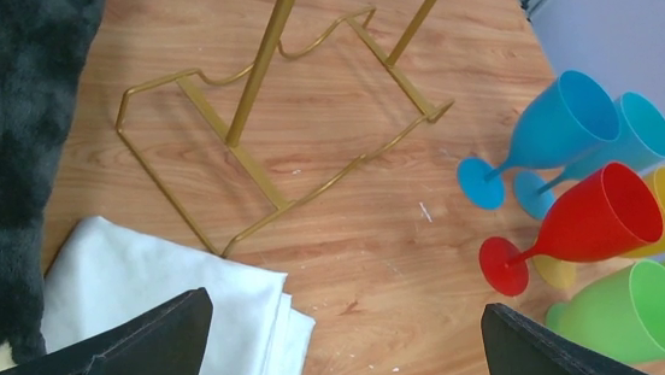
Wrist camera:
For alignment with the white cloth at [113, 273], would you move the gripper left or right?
left
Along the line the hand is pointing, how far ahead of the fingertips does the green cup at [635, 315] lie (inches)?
4.7
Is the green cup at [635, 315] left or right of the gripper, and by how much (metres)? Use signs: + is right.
+0.224
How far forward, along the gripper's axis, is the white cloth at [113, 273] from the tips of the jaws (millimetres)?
128
